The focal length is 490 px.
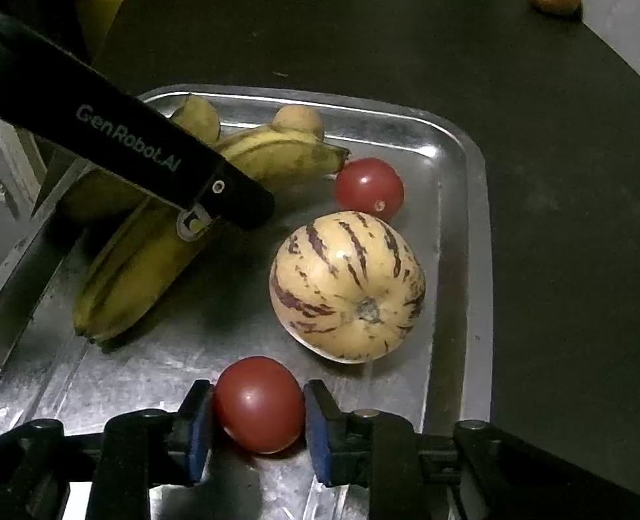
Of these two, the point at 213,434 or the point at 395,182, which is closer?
the point at 213,434

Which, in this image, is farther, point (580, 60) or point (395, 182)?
point (580, 60)

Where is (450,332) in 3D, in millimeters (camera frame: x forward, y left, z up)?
(186, -51, -28)

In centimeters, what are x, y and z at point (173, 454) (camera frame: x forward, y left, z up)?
(9.4, 3.0, -4.1)

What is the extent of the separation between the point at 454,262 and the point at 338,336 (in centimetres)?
7.6

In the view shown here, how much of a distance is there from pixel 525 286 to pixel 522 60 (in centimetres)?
23.4

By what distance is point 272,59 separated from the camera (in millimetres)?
328

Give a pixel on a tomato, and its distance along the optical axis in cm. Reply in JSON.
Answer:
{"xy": [259, 404], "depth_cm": 13.7}

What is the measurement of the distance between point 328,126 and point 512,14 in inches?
11.50

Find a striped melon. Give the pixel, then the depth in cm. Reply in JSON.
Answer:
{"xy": [347, 286], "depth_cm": 15.3}

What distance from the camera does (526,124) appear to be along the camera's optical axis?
0.959 ft

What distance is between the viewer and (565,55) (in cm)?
36.9

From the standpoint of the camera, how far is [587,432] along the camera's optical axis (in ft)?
0.553

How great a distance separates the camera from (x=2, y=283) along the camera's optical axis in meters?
0.180

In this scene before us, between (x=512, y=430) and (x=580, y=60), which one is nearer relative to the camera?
(x=512, y=430)

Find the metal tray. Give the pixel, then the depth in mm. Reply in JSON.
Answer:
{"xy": [457, 138], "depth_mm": 253}

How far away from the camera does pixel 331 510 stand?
15.0 centimetres

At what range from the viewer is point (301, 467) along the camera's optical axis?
15.9 centimetres

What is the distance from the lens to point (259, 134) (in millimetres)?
206

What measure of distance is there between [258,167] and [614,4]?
0.431 meters
